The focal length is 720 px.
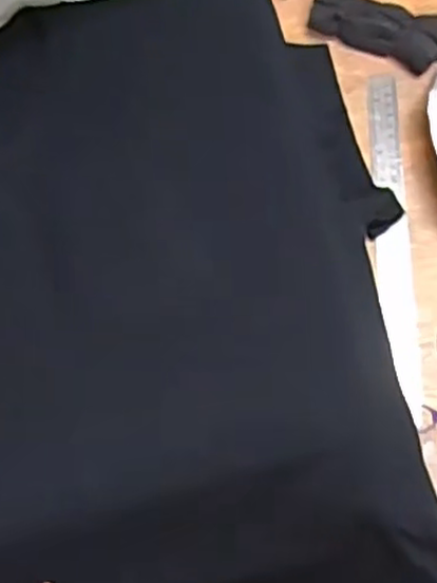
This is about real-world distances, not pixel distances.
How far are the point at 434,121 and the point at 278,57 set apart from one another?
148 mm

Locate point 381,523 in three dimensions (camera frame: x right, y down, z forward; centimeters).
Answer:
(13.4, 19.1, 57.4)

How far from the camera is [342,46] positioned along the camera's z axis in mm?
701

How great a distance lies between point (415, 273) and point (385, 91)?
6.97 inches

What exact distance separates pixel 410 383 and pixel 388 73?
29.4 cm

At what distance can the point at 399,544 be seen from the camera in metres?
0.567

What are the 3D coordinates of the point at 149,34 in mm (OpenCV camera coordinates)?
(-57, -213, 625)

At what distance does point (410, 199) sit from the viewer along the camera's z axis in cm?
67.2

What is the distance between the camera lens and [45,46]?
0.616 m

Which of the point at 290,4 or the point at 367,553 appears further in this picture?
the point at 290,4

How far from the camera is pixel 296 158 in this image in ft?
1.969

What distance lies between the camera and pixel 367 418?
1.909 feet

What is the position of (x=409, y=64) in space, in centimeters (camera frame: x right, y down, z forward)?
(17.4, -20.5, 67.5)

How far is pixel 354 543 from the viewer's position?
0.580 meters

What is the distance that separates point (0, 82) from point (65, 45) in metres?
0.063

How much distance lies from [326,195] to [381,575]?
1.028 ft

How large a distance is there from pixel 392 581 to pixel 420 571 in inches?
0.96

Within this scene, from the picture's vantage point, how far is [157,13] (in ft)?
2.052

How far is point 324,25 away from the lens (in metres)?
0.685
